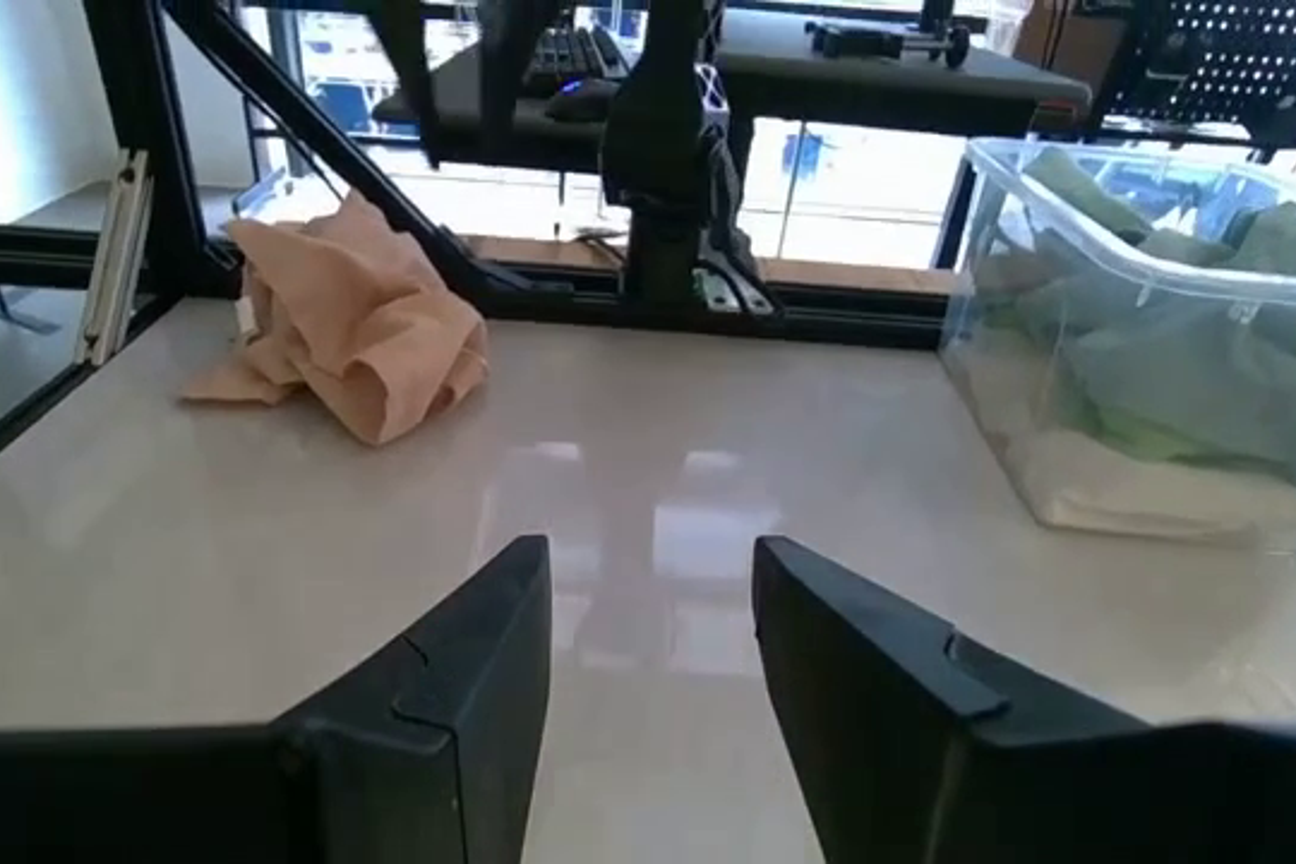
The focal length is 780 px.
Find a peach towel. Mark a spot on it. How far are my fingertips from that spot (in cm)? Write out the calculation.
Where the fingertips would meet: pixel (662, 567), depth ≈ 10.9 cm
Peach towel: pixel (373, 337), depth ≈ 43.7 cm
Forward = object depth - fingertip depth = 43.7 - 10.9 = 32.8 cm
Right of the fingertips ≈ -13.1 cm
Down from the fingertips ≈ -7.4 cm
Total distance = √(forward² + right² + down²) = √(32.8² + (-13.1)² + (-7.4)²) = 36.1 cm
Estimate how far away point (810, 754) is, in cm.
8.5
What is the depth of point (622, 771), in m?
0.270
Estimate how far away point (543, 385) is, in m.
0.494
